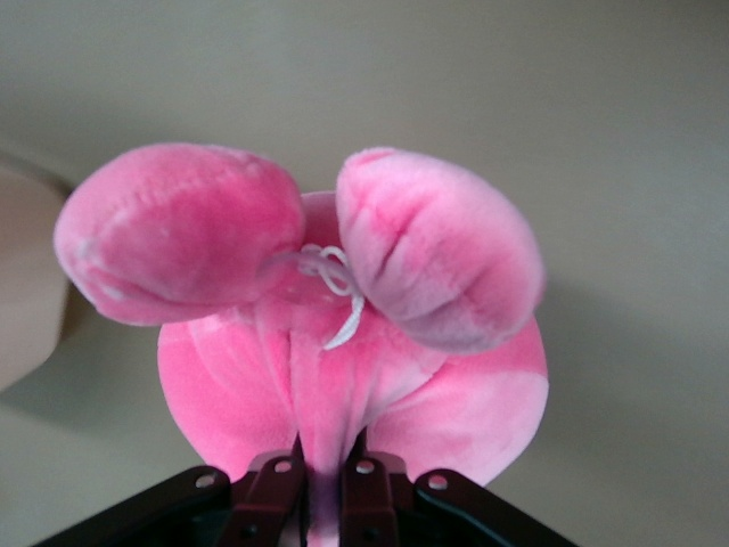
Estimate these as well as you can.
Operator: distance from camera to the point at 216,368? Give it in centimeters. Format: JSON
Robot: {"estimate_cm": 16.5}
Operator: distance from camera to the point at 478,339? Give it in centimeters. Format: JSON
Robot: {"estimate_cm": 13.4}
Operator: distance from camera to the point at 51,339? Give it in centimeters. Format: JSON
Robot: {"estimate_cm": 40.6}
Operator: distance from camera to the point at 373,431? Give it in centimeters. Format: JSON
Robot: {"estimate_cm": 14.7}
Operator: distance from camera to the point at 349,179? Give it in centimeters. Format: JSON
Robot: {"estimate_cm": 14.2}
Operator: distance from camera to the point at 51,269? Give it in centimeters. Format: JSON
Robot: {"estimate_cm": 36.6}
